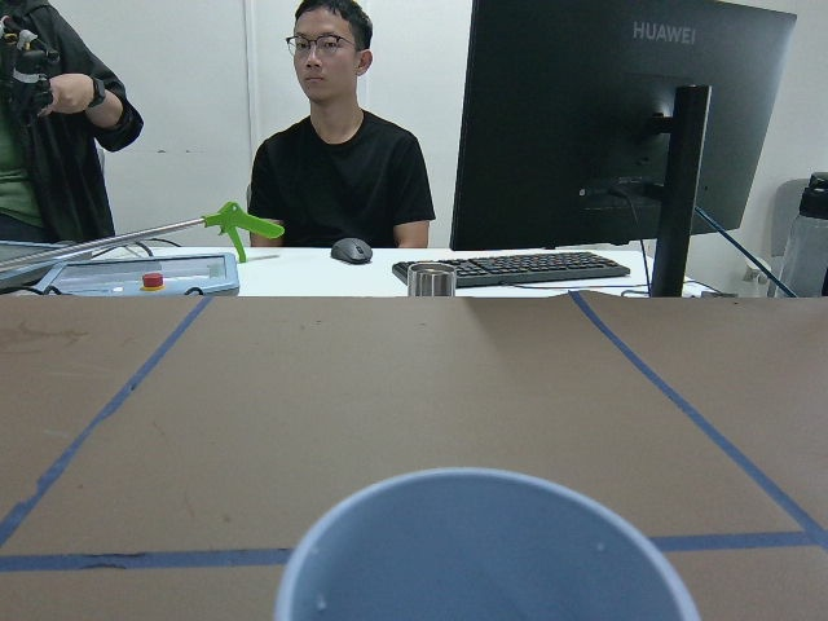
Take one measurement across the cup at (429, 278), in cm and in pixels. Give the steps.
Real size ~ 5.6 cm
Edges: (408, 278), (456, 278)
Size in pixels = 456 - 408 = 48 px
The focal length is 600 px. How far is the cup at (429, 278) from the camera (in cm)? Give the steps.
Depth = focal length * real size / size in pixels = 600 * 5.6 / 48 = 70.0 cm
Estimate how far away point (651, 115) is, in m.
0.78
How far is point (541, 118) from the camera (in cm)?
70.6
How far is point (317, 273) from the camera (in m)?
1.13
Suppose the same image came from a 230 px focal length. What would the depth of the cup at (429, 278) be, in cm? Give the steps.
Depth = focal length * real size / size in pixels = 230 * 5.6 / 48 = 26.8 cm
